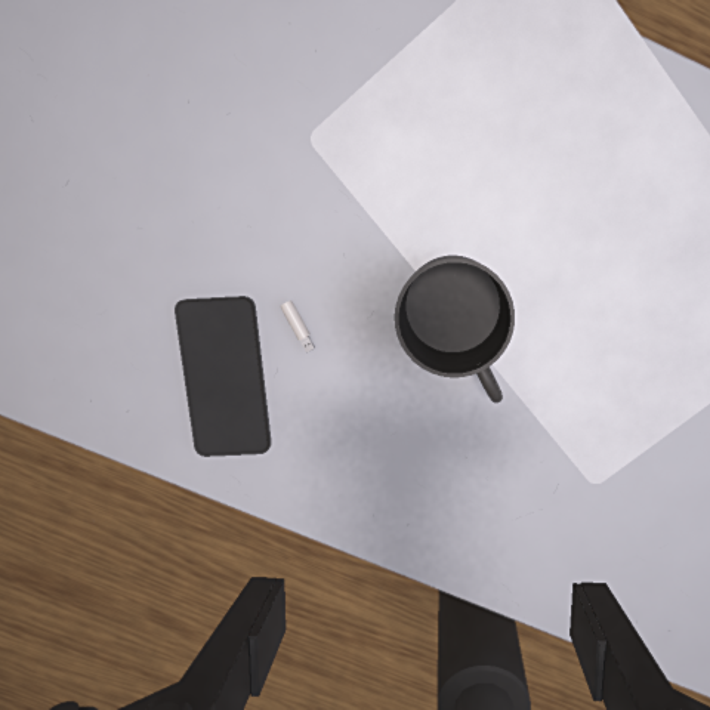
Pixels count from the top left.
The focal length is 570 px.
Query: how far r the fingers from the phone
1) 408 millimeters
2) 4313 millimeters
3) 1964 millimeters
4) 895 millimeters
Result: 1) 408 millimeters
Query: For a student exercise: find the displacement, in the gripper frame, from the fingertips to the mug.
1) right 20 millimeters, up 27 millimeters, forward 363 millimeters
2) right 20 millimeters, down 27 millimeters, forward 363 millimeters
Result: 1) right 20 millimeters, up 27 millimeters, forward 363 millimeters
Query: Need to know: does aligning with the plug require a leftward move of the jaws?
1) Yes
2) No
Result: 1) Yes
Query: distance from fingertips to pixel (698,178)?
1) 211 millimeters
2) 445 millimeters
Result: 2) 445 millimeters
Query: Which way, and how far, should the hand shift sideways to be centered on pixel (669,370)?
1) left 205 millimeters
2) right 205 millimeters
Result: 2) right 205 millimeters
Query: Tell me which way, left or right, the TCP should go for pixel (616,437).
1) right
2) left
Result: 1) right
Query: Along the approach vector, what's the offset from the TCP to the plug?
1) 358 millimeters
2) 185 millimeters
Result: 1) 358 millimeters
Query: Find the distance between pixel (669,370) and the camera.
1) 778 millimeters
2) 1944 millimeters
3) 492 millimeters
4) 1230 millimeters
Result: 3) 492 millimeters
